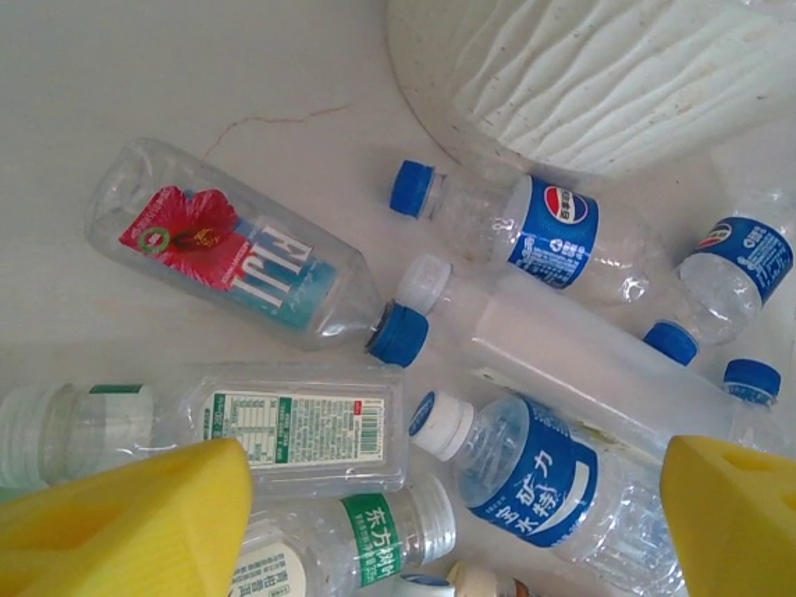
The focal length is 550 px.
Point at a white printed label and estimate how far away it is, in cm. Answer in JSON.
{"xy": [285, 430], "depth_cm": 22.5}
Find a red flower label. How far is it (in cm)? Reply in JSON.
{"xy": [187, 231], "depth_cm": 23.9}
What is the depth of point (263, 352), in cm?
28.3
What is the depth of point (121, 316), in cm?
26.5
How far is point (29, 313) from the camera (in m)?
0.252
